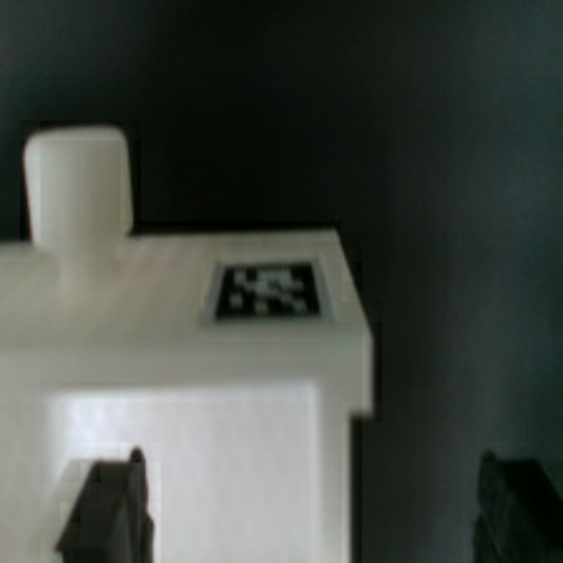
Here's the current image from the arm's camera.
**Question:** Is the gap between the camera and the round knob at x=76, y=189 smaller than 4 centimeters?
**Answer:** No.

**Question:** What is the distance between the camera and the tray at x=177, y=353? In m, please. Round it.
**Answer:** 0.06 meters.

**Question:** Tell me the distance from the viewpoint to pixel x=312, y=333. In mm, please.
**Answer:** 64 millimeters.

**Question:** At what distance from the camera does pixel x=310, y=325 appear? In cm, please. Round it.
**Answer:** 7 centimeters.

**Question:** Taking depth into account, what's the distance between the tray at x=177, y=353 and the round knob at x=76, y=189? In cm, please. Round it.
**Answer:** 3 centimeters.

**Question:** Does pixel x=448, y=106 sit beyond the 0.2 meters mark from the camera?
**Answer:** No.

